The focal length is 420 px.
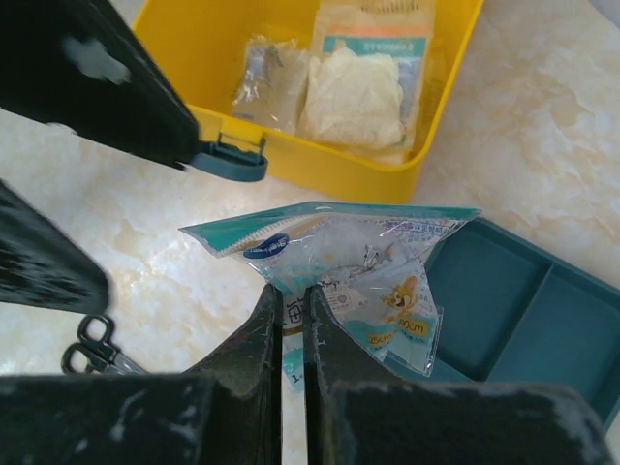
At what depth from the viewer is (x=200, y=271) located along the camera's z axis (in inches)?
14.77

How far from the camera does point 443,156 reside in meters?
0.358

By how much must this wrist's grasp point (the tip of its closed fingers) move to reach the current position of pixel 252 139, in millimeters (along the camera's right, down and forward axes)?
(-30, -78, 105)

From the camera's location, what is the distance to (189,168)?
397mm

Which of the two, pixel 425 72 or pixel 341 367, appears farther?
pixel 425 72

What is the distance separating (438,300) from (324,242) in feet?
0.754

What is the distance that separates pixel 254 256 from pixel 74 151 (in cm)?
37.7

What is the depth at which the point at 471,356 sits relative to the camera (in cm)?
32.0

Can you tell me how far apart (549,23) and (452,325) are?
27.7 centimetres

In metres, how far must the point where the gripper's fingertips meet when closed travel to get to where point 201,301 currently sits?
0.242

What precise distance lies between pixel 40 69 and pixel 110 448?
0.323ft

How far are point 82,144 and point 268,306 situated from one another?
0.393 meters

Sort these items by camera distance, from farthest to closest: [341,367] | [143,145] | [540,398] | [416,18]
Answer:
1. [416,18]
2. [143,145]
3. [341,367]
4. [540,398]

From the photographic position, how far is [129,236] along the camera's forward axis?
0.394m

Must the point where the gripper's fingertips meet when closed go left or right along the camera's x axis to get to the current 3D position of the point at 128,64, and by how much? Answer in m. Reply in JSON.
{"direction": "left", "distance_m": 0.036}

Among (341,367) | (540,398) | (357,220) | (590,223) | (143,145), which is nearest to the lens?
(540,398)

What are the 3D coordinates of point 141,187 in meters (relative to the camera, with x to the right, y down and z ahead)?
(-0.162, -0.043, 0.402)

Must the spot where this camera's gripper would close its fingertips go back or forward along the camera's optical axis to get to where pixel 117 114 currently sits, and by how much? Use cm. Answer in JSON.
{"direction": "back", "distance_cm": 4.6}

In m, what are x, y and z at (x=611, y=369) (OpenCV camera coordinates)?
(0.219, 0.099, 0.300)

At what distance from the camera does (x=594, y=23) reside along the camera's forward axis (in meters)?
0.358

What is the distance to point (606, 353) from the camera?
1.002ft

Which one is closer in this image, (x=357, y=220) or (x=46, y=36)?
(x=46, y=36)

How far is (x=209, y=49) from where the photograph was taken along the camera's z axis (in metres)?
0.369

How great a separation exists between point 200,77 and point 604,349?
39.0 centimetres

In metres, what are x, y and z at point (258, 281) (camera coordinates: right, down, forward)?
(-0.045, 0.043, 0.365)

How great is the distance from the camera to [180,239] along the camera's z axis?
15.14 inches
